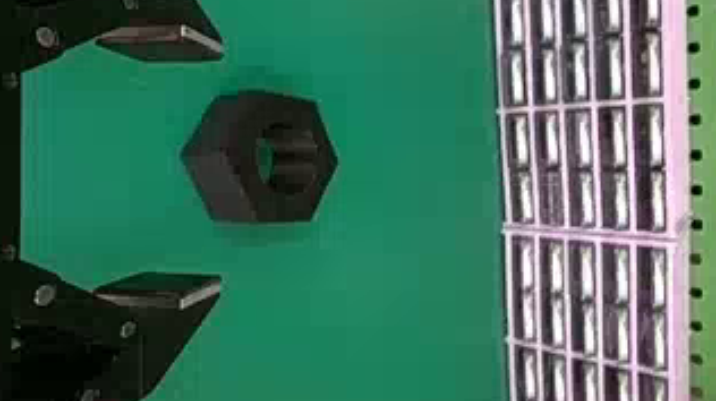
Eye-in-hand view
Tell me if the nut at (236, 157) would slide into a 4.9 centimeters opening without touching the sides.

No

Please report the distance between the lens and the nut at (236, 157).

~29.5 centimeters

